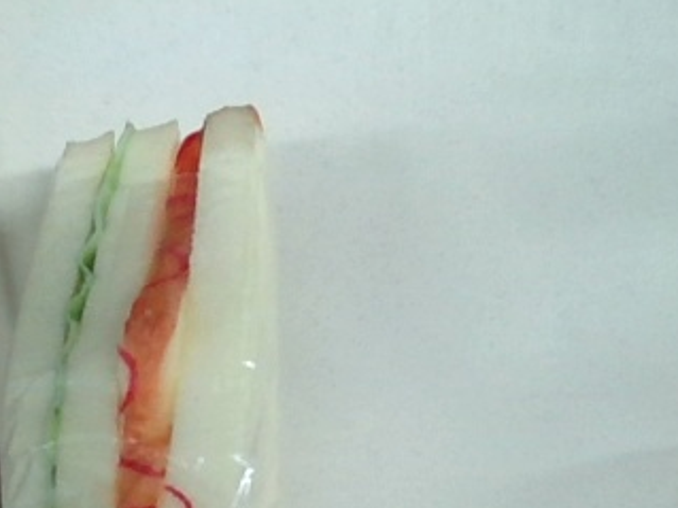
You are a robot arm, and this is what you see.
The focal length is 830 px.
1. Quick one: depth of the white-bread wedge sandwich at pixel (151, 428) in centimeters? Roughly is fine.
In camera coordinates, the white-bread wedge sandwich at pixel (151, 428) has a depth of 13 centimetres.
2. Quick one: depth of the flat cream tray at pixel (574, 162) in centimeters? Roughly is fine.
In camera coordinates, the flat cream tray at pixel (574, 162) has a depth of 29 centimetres.
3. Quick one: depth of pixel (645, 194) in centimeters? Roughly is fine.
In camera coordinates, pixel (645, 194) has a depth of 29 centimetres.
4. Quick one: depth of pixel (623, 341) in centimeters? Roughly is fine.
In camera coordinates, pixel (623, 341) has a depth of 30 centimetres.
